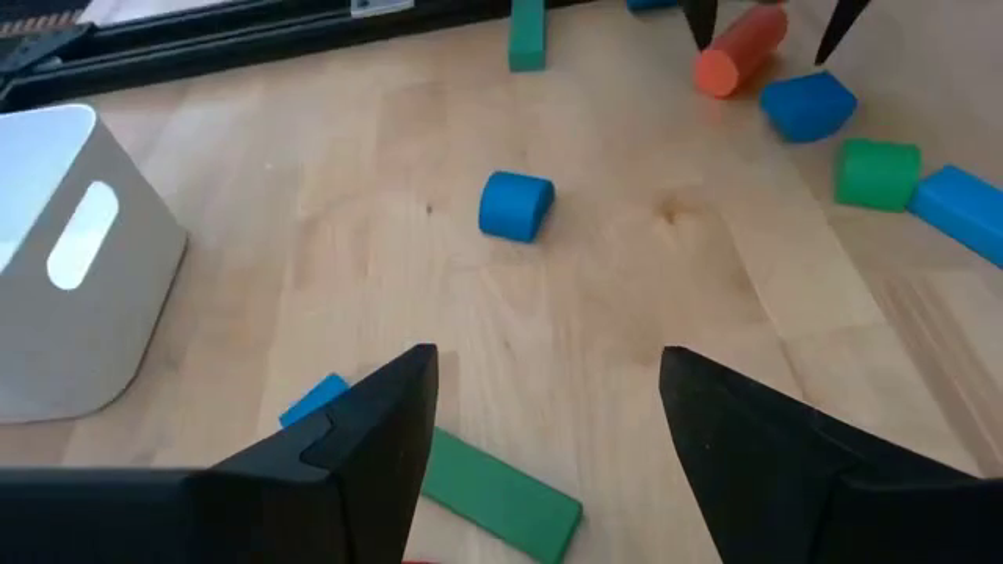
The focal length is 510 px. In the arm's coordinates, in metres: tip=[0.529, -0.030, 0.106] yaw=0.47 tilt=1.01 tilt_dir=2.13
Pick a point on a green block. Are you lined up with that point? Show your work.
Green block: at (527, 514)
Spot straight below the gripper: (569, 496)
Error right in the picture ≈ -0.015 m
Error up in the picture ≈ -0.006 m
Picture right, in the arm's axes = (cos(yaw), sin(yaw)) = (cos(0.47), sin(0.47)) = (0.892, 0.453)
Picture up, in the arm's axes = (-sin(yaw), cos(yaw)) = (-0.453, 0.892)
Move = error right · picture right + error up · picture up = -0.015 · (0.892, 0.453) + (-0.006) · (-0.453, 0.892) = (-0.011, -0.012) m
New position = tip + move = (0.529, -0.030) + (-0.011, -0.012) = (0.518, -0.042) m
Length of the move = √((-0.011)² + (-0.012)²) = 0.016 m
Lined up (within 0.02 m)? 0.016 < 0.02, so yes
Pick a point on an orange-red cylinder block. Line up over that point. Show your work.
Orange-red cylinder block: at (729, 61)
Spot straight below the gripper: (569, 496)
Error right in the picture ≈ 0.110 m
Error up in the picture ≈ 0.230 m
Picture right, in the arm's axes = (cos(yaw), sin(yaw)) = (cos(0.47), sin(0.47)) = (0.892, 0.453)
Picture up, in the arm's axes = (-sin(yaw), cos(yaw)) = (-0.453, 0.892)
Move = error right · picture right + error up · picture up = 0.110 · (0.892, 0.453) + 0.230 · (-0.453, 0.892) = (-0.006, 0.255) m
New position = tip + move = (0.529, -0.030) + (-0.006, 0.255) = (0.523, 0.225) m
Length of the move = √((-0.006)² + 0.255²) = 0.255 m
Lined up before the move (within 0.02 m)? 0.255 ≥ 0.02, so no
